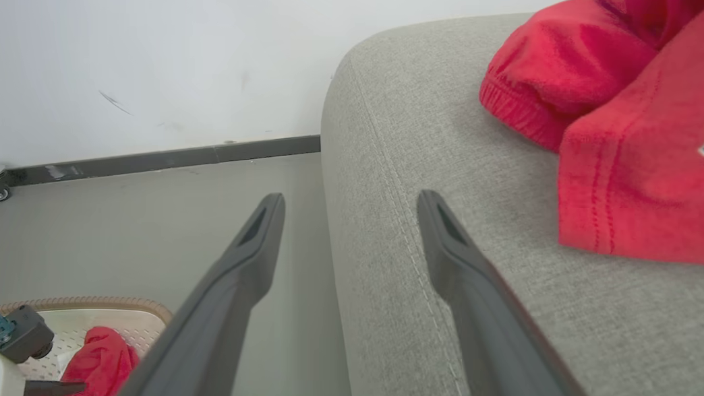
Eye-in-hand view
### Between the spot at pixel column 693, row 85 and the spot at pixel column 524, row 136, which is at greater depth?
The spot at pixel column 524, row 136.

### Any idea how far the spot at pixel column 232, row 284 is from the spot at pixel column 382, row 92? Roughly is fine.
25 cm.

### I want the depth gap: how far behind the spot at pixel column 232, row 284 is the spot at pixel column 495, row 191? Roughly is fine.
11 cm.

